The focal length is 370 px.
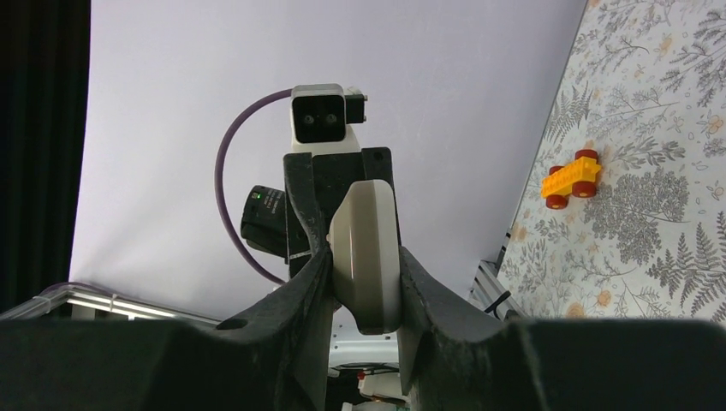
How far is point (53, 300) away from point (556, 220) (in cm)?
101.6

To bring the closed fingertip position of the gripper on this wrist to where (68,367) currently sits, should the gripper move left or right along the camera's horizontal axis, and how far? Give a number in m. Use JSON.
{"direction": "left", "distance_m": 0.025}

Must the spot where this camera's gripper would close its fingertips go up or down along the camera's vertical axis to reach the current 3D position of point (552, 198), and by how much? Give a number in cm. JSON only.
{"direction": "up", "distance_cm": 3.5}

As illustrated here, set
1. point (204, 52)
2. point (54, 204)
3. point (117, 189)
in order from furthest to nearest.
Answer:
point (54, 204), point (117, 189), point (204, 52)

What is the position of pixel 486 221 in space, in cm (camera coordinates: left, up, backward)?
(-26.4, -2.6, -81.3)

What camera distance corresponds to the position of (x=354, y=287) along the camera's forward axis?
0.346ft

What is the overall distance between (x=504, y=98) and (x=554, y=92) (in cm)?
9.4

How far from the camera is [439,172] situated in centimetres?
79.0

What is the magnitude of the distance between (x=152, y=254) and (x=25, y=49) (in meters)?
0.533

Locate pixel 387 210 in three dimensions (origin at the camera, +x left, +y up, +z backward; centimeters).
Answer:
(-0.6, 0.0, -11.5)

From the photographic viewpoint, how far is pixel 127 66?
748 mm

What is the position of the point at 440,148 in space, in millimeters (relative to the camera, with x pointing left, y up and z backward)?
(-155, 128, -779)

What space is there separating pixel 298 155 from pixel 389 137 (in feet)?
1.706

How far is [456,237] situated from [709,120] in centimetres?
51.6

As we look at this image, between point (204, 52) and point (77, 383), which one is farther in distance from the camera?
point (204, 52)

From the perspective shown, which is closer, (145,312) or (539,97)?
(539,97)

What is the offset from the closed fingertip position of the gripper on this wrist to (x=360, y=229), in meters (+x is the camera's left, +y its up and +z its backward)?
(0.001, 0.012, 0.038)

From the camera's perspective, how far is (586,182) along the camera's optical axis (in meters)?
0.483

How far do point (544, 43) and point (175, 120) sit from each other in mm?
771

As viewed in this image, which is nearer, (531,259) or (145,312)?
(531,259)

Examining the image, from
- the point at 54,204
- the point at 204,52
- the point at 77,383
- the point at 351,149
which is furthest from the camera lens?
the point at 54,204

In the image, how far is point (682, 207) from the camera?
0.348 metres

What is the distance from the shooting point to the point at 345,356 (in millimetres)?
580

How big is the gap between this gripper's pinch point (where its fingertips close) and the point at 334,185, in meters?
0.139

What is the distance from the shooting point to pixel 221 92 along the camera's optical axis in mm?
761

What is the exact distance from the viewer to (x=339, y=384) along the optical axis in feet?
3.559

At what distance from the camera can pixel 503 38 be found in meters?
0.728
